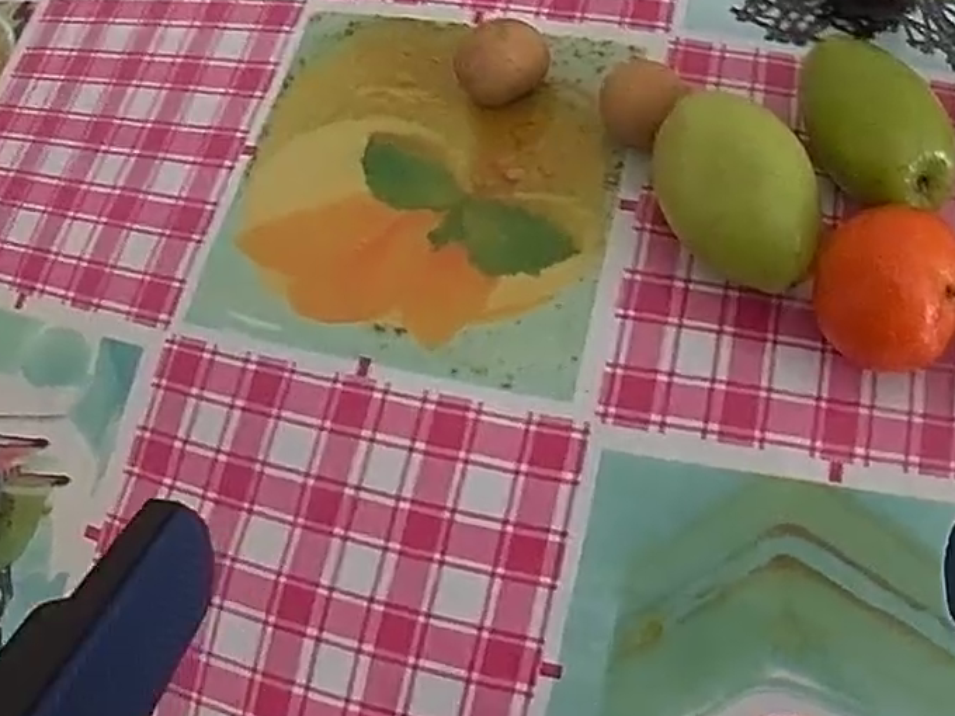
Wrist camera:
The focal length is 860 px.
> If the green fruit @ x=732, y=174 and the orange @ x=888, y=268 got mixed up and traded places, where would the green fruit @ x=732, y=174 sit relative to the orange @ x=888, y=268 afterward, left or right? Answer in JSON.
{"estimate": "right"}
> In a frame centered on the orange @ x=888, y=268 with image x pointing right, is the x coordinate of the green fruit @ x=732, y=174 negative or positive? Answer in JSON.
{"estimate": "negative"}
